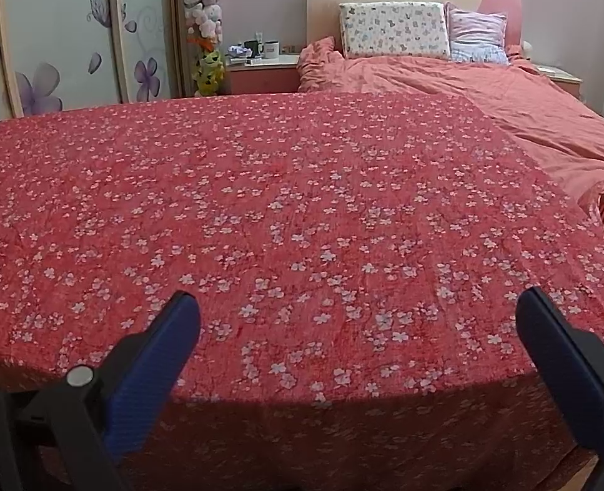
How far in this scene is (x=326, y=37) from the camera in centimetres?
200.9

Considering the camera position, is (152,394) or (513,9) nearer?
(152,394)

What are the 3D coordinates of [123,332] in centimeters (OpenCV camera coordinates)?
(-12.7, 6.4, 24.8)

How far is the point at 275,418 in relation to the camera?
0.218 meters

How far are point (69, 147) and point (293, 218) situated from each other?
413 mm

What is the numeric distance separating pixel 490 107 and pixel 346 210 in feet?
4.356

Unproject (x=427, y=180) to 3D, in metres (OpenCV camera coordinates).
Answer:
(0.136, -0.069, 0.398)

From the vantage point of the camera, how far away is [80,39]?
46.66 inches

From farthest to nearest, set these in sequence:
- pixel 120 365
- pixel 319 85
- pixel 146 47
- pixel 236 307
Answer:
pixel 146 47, pixel 319 85, pixel 236 307, pixel 120 365

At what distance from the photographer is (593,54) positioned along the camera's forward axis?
2.112 metres

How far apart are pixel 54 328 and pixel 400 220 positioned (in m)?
0.311

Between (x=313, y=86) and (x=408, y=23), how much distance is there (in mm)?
886

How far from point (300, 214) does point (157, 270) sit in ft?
0.459

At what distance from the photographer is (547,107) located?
1354 mm

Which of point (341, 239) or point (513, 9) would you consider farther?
point (513, 9)

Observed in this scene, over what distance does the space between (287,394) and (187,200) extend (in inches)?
9.36

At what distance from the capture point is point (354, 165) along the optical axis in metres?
0.429

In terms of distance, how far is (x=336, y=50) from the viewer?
206.0cm

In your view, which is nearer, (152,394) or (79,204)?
(152,394)

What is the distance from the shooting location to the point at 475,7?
1931 millimetres

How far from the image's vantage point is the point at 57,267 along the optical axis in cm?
29.8

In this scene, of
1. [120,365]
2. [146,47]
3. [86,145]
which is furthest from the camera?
[146,47]

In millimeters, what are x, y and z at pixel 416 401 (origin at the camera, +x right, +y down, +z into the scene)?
(66, 97, 213)
